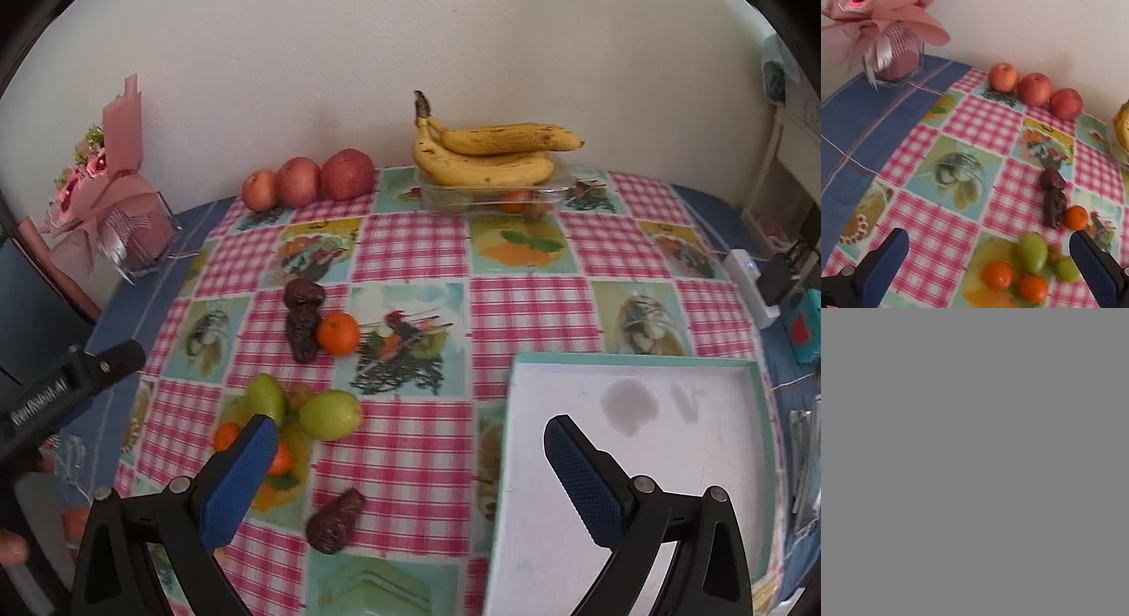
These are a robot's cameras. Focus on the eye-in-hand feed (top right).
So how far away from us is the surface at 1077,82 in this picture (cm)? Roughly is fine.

41 cm

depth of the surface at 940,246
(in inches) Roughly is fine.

9 in

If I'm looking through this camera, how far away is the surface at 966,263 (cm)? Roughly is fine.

21 cm

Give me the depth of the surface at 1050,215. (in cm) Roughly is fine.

24 cm

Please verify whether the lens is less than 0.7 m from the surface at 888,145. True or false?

true

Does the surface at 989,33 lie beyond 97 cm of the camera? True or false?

false

